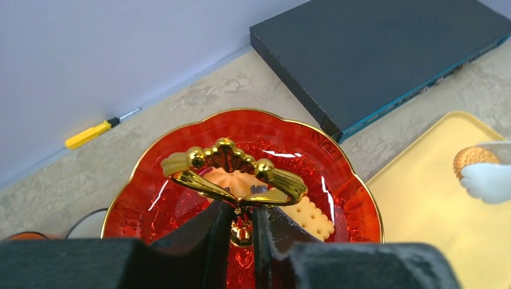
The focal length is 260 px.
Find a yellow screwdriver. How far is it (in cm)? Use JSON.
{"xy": [75, 141], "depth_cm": 45.8}
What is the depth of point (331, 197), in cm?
17.3
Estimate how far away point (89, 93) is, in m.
0.43
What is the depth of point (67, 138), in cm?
46.1
